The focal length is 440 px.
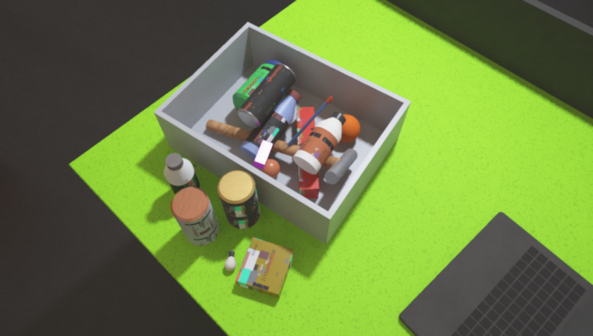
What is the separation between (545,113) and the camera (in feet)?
3.253

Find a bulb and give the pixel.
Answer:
(230, 261)

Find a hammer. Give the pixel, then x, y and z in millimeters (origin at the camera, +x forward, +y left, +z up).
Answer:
[291, 150], at (876, 9, 36)

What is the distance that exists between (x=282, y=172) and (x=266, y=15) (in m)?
1.415

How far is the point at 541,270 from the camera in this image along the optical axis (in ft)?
2.613

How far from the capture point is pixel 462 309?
0.763m

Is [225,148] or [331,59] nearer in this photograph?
[225,148]

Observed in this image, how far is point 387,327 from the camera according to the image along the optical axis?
0.760 meters

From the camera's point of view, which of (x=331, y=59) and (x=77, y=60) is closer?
(x=331, y=59)

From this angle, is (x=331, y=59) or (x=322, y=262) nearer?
(x=322, y=262)

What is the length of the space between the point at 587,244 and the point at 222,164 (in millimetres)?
713

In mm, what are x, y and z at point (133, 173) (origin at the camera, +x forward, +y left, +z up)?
(916, 341, -11)

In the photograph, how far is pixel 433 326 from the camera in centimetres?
74.9

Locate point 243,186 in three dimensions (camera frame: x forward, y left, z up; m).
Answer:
(0.762, 0.093, -0.032)

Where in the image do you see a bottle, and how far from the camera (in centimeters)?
(180, 173), 80.3 centimeters

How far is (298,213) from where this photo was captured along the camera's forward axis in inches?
31.40

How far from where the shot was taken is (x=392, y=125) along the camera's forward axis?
0.828 meters

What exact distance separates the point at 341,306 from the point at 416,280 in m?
0.146

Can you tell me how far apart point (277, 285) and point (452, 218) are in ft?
1.208

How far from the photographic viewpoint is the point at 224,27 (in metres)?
2.068
